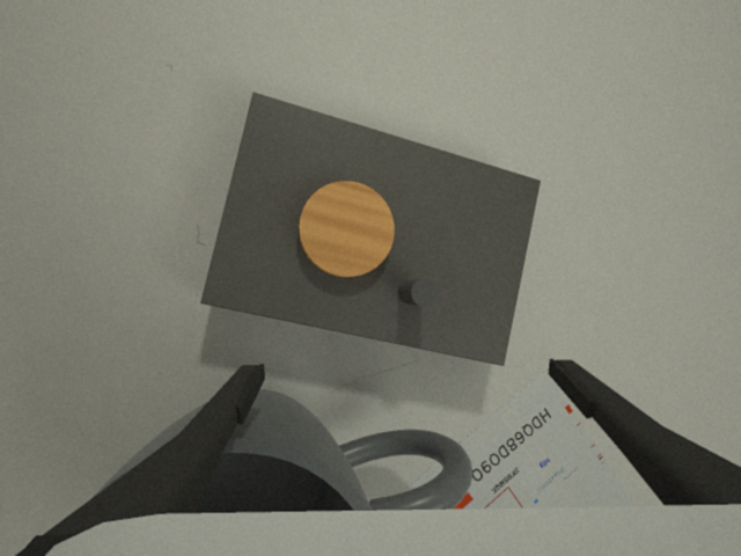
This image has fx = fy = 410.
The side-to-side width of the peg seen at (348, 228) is 37 mm.
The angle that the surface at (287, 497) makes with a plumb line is 90 degrees.
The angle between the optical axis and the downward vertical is 12 degrees.
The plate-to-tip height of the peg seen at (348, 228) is 7 mm.
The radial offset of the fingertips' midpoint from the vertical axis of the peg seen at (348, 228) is 48 mm.
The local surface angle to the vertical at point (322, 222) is 90 degrees.
